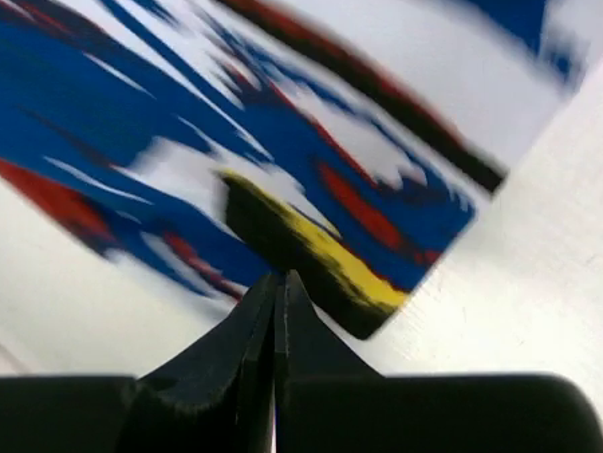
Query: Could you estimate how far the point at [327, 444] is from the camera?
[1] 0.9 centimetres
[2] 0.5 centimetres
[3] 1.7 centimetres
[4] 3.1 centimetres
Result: 4
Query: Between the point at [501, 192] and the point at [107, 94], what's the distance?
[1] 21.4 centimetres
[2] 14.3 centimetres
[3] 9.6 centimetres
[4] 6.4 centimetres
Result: 2
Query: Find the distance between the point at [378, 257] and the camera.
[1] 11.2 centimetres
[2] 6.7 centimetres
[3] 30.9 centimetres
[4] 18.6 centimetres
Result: 4
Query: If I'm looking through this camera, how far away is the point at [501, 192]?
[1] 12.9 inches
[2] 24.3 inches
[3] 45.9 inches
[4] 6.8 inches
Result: 4
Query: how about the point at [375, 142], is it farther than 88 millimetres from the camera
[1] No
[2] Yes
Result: 2
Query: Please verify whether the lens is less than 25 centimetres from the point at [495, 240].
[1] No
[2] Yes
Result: 2
